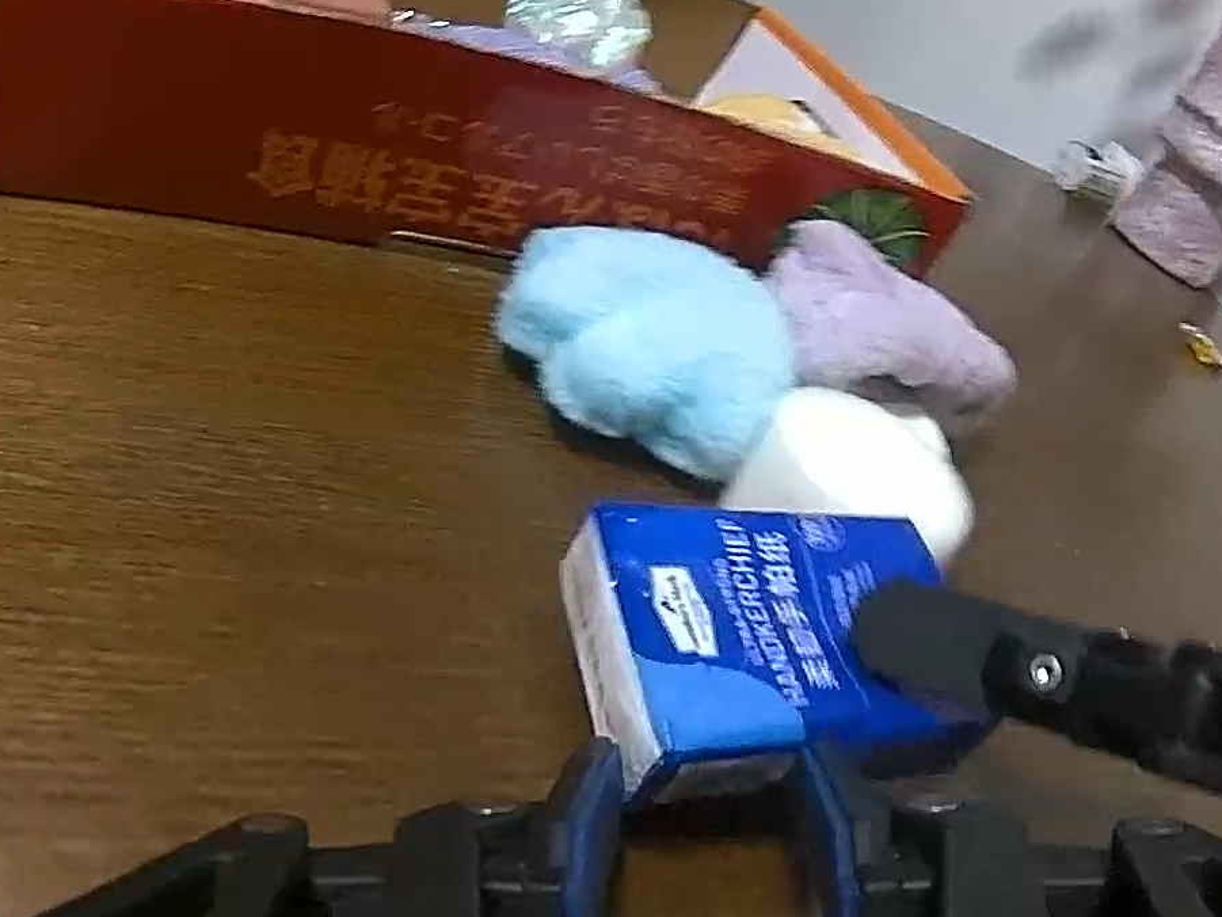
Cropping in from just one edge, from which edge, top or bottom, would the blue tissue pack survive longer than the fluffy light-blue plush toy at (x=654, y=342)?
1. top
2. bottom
1.
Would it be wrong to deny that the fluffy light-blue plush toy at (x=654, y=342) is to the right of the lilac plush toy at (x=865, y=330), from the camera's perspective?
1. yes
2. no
2.
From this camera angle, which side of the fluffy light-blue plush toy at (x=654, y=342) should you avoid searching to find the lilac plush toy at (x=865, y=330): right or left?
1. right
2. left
2.
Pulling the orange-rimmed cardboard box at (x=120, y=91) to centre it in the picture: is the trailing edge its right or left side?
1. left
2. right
1.
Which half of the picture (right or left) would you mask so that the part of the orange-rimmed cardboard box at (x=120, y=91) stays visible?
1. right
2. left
1.
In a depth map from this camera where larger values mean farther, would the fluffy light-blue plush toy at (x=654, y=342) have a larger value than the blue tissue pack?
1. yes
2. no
1.
